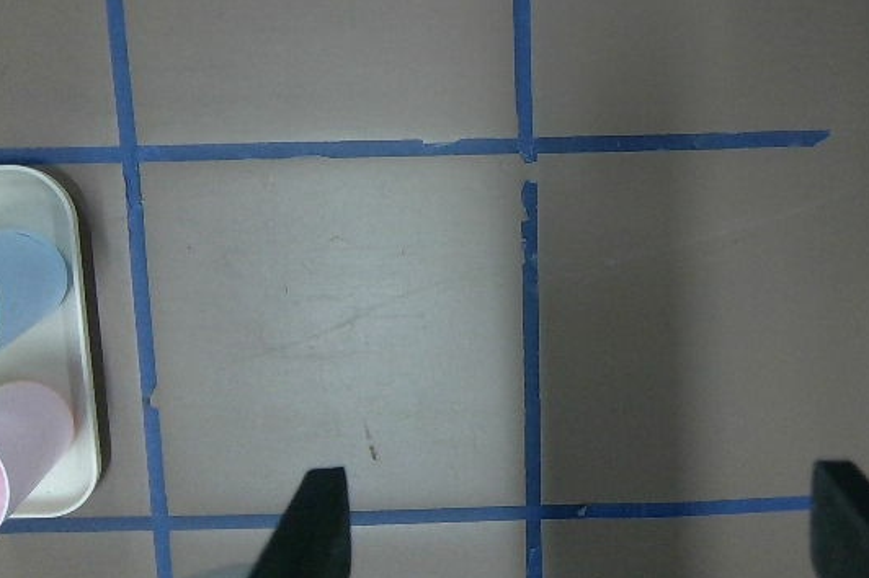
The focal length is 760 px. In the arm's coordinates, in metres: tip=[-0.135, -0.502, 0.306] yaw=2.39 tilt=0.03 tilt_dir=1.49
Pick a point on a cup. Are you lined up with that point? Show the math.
Cup: pixel (31, 418)
Spot straight below the gripper: (527, 235)
Gap right in the image ≈ -0.291 m
Gap up in the image ≈ -0.097 m
Image right, in the arm's axes = (cos(yaw), sin(yaw)) = (cos(2.39), sin(2.39)) = (-0.731, 0.683)
Image up, in the arm's axes = (-sin(yaw), cos(yaw)) = (-0.683, -0.731)
Move = gap right × image right + gap up × image up = -0.291 × (-0.731, 0.683) + (-0.097) × (-0.683, -0.731) = (0.279, -0.128) m
New position = tip + move = (-0.135, -0.502) + (0.279, -0.128) = (0.144, -0.630) m
Distance to move = √(0.279² + (-0.128)²) = 0.307 m
Lined up (within 0.02 m)? 0.307 ≥ 0.02, so no
